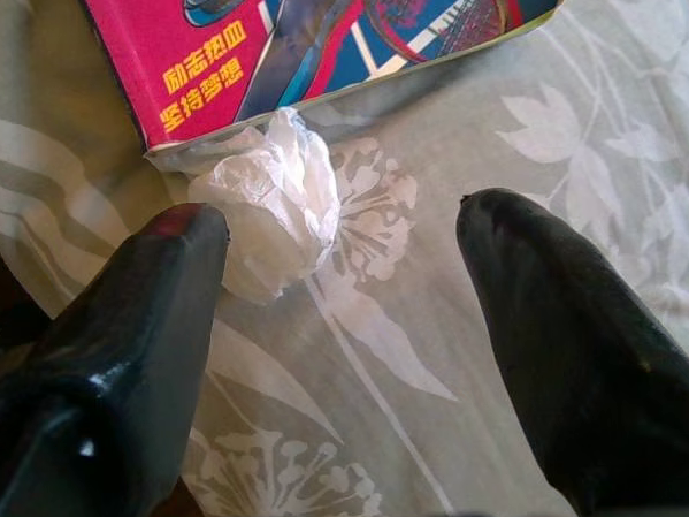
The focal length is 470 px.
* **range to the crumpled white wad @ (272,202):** 0.123 m
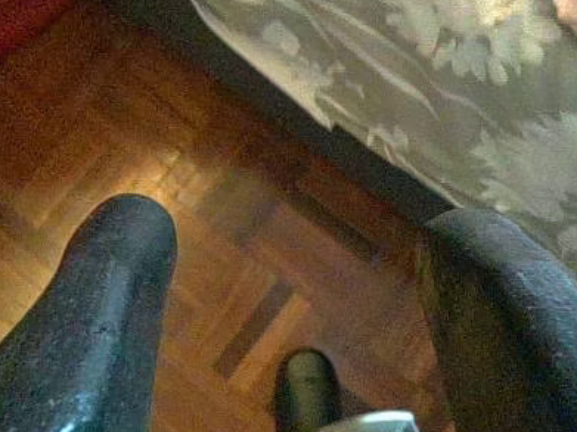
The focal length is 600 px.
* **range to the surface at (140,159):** 0.679 m
